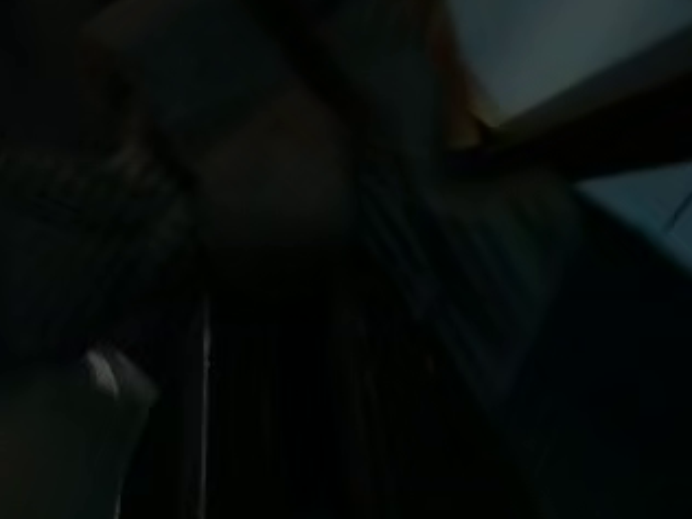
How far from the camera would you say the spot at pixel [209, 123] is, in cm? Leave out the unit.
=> 9.0
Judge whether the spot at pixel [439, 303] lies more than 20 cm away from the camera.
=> No.
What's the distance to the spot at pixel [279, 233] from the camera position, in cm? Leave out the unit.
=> 9.0
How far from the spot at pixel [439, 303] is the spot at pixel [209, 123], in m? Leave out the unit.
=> 0.030
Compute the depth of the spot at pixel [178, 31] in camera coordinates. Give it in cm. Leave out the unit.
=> 9.5
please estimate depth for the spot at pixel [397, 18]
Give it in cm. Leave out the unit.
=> 10.9
